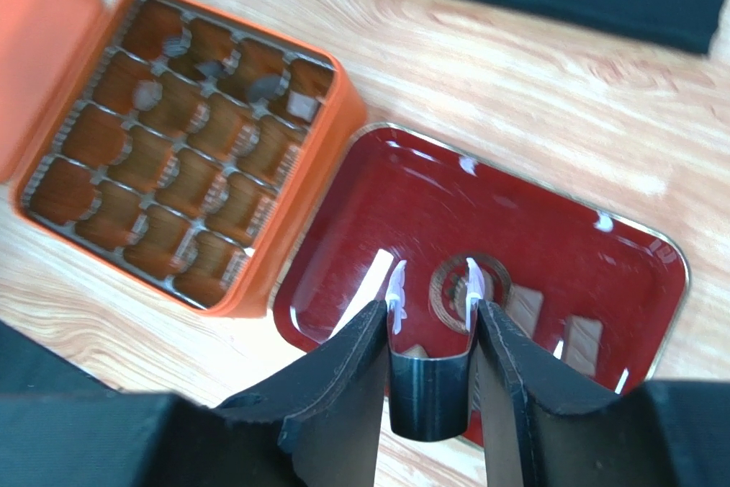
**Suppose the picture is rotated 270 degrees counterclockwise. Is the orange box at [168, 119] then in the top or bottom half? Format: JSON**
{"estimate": "top"}

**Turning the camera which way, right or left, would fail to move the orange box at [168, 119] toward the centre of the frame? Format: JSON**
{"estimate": "right"}

